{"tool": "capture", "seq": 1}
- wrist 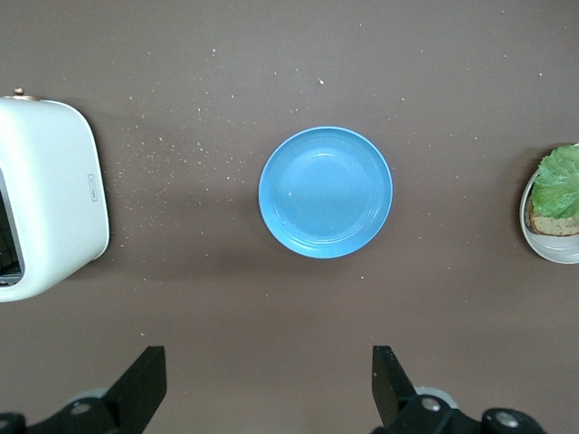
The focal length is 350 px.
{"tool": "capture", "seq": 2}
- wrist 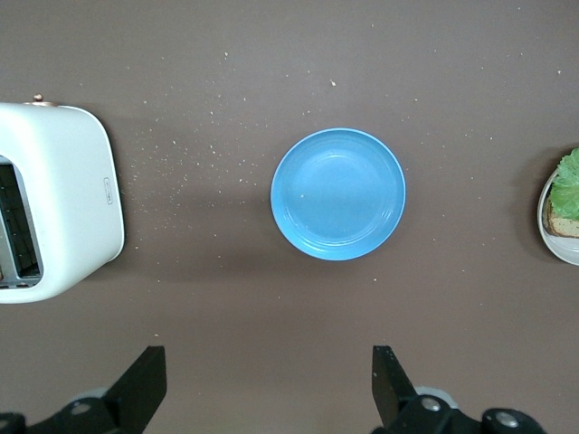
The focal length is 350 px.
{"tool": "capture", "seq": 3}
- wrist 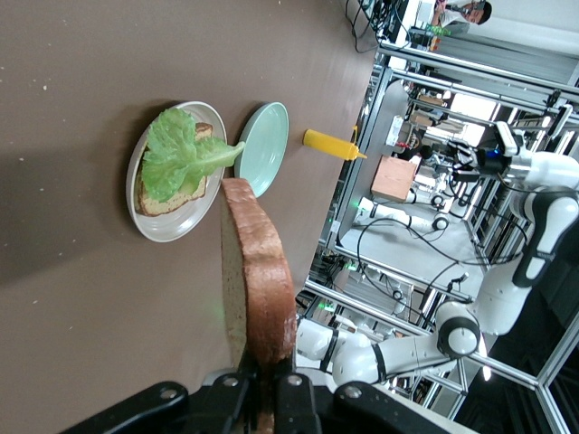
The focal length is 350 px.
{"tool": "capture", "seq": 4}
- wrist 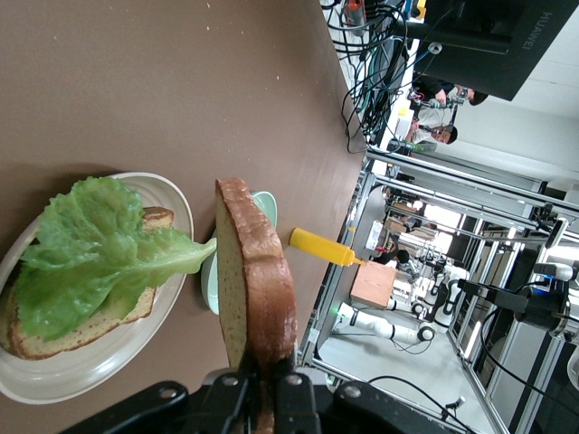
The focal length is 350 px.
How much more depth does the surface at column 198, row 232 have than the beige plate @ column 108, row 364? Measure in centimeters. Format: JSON {"answer_cm": 11.2}
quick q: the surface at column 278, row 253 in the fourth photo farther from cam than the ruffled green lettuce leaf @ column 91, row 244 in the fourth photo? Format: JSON {"answer": false}
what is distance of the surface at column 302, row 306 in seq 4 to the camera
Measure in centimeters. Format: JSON {"answer_cm": 128.9}
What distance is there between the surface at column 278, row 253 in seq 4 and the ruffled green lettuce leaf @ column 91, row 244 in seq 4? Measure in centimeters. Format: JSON {"answer_cm": 16.1}
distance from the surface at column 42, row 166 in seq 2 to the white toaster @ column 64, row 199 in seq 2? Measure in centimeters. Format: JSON {"answer_cm": 4.1}
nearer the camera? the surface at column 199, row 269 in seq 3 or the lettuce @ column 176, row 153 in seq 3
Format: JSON {"answer": "lettuce @ column 176, row 153 in seq 3"}
